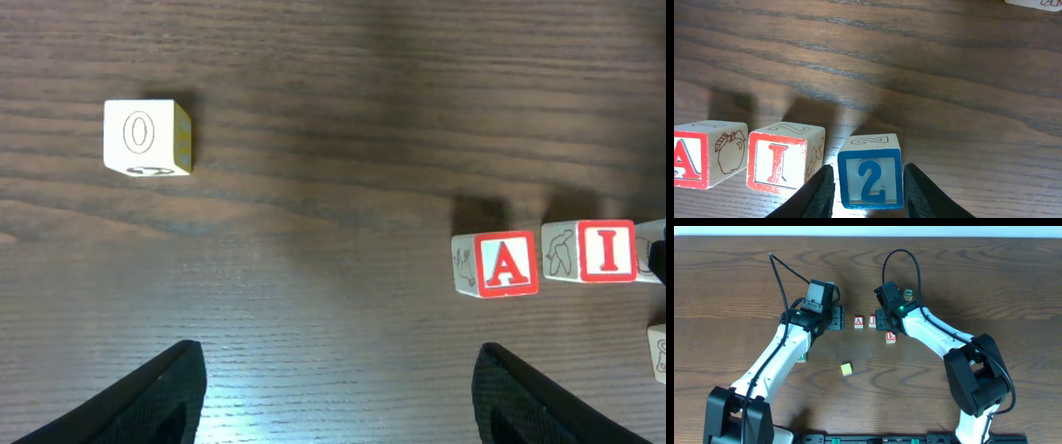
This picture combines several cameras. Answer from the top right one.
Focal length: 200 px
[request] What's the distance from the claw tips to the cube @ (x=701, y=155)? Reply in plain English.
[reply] The separation between the fingertips and the cube @ (x=701, y=155) measures 8 cm.
